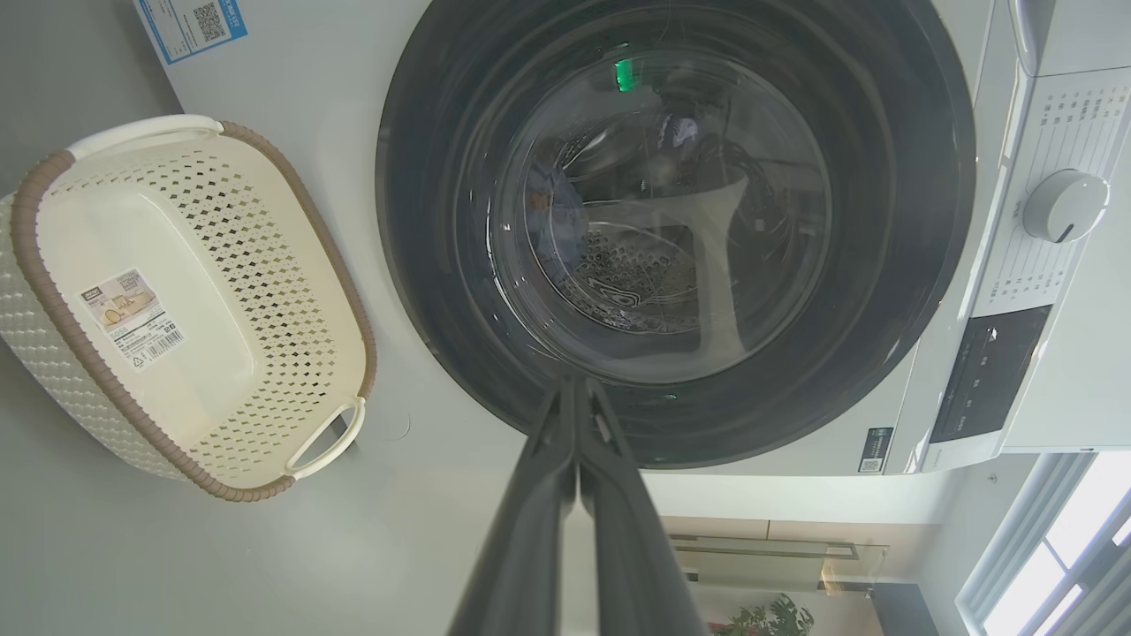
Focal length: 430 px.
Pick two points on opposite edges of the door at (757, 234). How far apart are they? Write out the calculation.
Physical size ≈ 43.4 cm
Edge pixels: (380, 234), (966, 234)
Apparent size = 966 − 380 = 586 px
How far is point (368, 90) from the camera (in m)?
0.332
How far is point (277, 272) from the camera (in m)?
0.419
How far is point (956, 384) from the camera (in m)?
0.365
